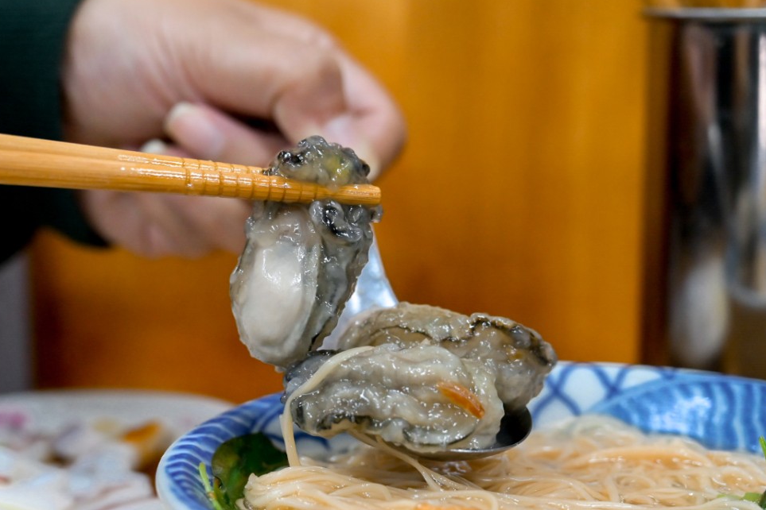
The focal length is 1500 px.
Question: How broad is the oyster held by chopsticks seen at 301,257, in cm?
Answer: 2.3 centimeters

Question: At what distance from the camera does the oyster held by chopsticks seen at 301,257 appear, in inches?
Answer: 11.8 inches

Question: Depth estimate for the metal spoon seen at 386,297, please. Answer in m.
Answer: 0.358 meters

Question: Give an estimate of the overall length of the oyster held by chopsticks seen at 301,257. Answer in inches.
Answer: 1.8 inches

